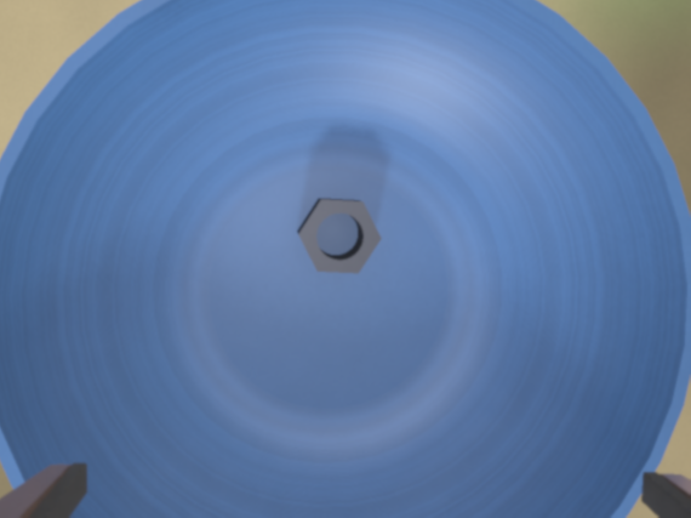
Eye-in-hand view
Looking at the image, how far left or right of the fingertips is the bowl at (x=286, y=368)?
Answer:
0.015m to the left
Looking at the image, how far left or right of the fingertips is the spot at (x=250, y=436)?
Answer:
0.025m to the left
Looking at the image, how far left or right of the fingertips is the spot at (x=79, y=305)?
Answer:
0.067m to the left
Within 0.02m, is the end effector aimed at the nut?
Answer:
no
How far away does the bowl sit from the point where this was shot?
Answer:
about 0.165m
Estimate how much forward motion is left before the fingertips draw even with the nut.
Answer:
about 0.063m
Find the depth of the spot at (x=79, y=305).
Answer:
about 0.145m
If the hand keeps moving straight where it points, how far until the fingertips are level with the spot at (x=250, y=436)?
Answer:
about 0.069m
